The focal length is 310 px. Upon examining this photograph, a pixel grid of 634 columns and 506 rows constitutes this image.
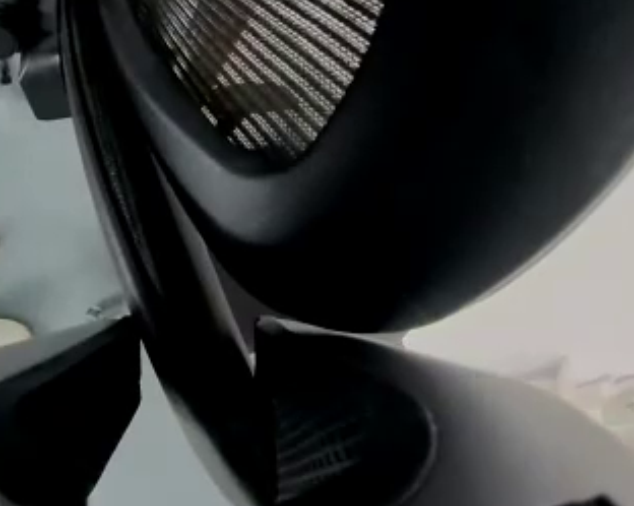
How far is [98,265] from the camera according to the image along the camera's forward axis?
2.504 ft

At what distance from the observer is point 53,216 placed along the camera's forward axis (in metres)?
0.710

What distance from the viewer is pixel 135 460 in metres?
0.688

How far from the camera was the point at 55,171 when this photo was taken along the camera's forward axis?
74.8 cm

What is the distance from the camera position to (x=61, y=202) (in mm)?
738
